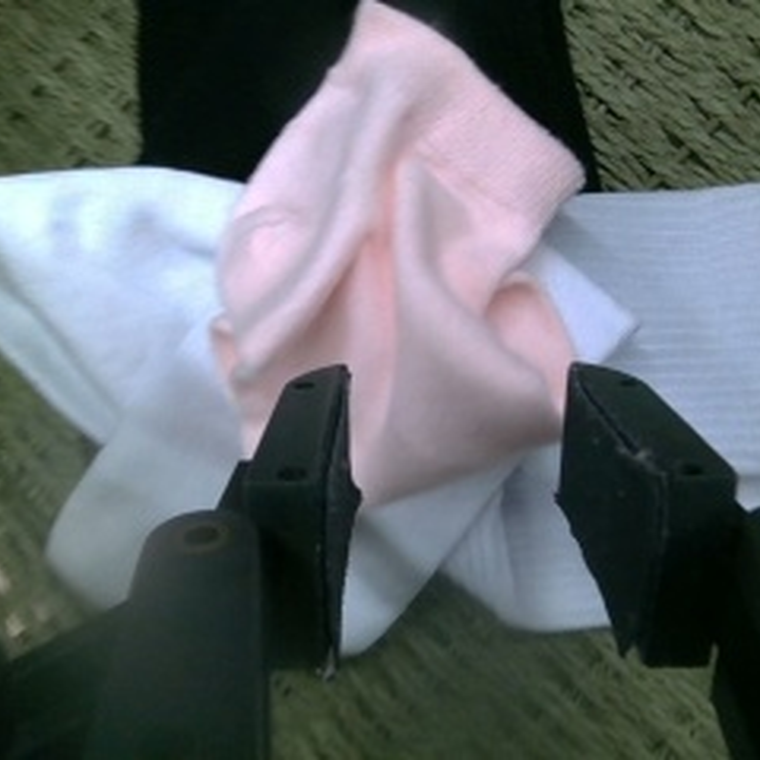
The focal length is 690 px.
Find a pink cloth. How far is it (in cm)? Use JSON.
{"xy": [410, 182], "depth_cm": 13.2}
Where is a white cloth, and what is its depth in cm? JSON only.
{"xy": [90, 245], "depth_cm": 17.0}
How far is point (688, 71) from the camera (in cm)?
17.7
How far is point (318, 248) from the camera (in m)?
0.134
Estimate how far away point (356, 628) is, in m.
0.167
